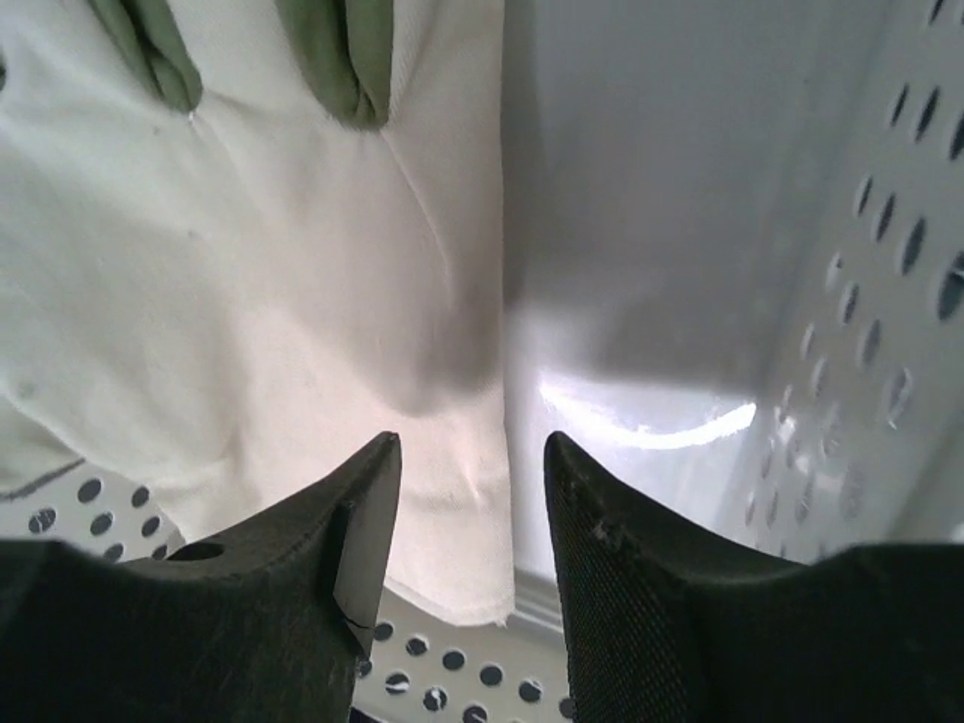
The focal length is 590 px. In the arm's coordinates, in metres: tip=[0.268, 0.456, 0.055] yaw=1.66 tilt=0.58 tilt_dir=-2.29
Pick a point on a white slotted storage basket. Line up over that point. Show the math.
White slotted storage basket: at (734, 173)
Spot straight below the gripper: (501, 411)
Error right in the image ≈ 0.048 m
Error up in the image ≈ 0.065 m
Image right, in the arm's axes = (cos(yaw), sin(yaw)) = (cos(1.66), sin(1.66)) = (-0.089, 0.996)
Image up, in the arm's axes = (-sin(yaw), cos(yaw)) = (-0.996, -0.089)
Move = error right · image right + error up · image up = 0.048 · (-0.089, 0.996) + 0.065 · (-0.996, -0.089) = (-0.069, 0.042) m
Goal = tip + move = (0.268, 0.456) + (-0.069, 0.042) = (0.199, 0.498) m
Distance to move = √((-0.069)² + 0.042²) = 0.081 m
Lined up already (within 0.02 m)? 0.081 ≥ 0.02, so no
